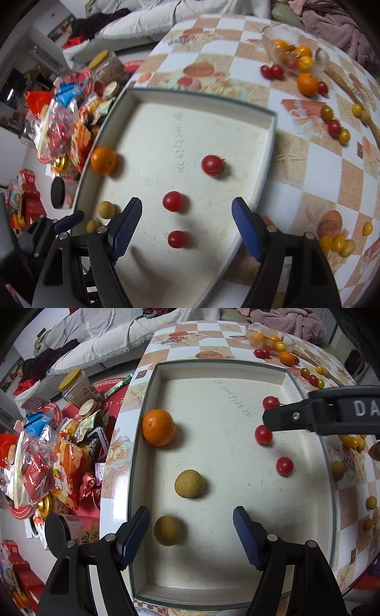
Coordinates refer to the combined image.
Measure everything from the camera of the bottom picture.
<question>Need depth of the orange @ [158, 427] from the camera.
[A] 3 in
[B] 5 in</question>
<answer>B</answer>
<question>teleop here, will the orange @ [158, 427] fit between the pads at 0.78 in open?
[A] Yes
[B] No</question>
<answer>B</answer>
